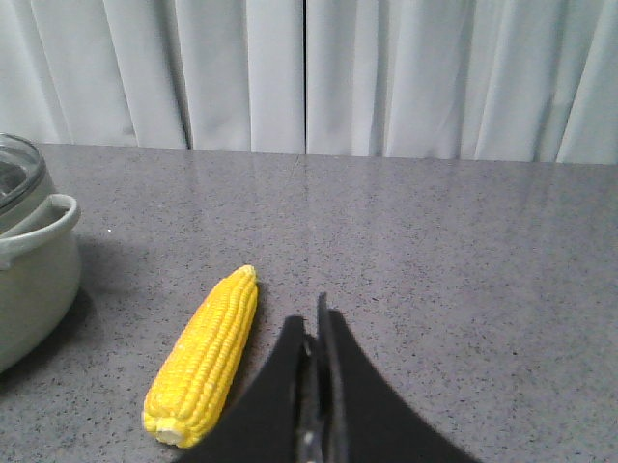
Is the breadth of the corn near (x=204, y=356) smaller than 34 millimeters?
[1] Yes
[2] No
[2] No
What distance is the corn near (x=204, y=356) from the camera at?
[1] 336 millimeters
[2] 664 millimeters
[1] 336 millimeters
